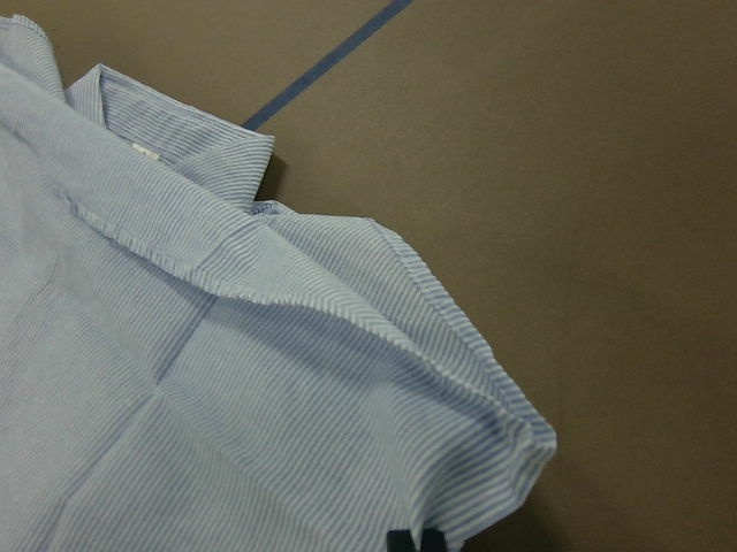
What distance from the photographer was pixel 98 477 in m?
0.243

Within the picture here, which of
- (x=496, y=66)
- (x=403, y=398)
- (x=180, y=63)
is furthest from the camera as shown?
(x=180, y=63)

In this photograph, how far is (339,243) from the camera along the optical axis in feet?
0.801

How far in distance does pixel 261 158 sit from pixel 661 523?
0.793 feet

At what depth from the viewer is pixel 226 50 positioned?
0.337 m

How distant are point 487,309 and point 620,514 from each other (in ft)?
0.301

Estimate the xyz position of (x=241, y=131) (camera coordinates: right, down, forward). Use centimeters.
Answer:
(-7.1, -7.9, 29.3)

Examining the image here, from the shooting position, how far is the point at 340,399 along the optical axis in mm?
209

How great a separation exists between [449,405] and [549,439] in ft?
0.107

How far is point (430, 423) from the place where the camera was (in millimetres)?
173

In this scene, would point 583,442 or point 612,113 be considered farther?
point 612,113

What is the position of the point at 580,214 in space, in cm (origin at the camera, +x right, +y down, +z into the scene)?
(9.4, -2.7, 23.8)

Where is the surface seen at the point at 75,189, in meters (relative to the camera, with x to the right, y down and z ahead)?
(-0.161, -0.047, 0.292)

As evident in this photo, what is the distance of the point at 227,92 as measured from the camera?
32.1cm

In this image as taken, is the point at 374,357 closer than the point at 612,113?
Yes

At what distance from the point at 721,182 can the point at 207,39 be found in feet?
0.998

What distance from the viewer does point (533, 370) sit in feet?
0.721

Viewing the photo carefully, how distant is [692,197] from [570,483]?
131mm

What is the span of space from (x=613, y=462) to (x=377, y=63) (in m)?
0.230

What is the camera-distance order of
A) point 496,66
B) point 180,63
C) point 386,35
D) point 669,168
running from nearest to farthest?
point 669,168, point 496,66, point 386,35, point 180,63

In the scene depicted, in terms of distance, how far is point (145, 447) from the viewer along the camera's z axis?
24.0cm

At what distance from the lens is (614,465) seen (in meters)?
0.200

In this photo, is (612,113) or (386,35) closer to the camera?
(612,113)
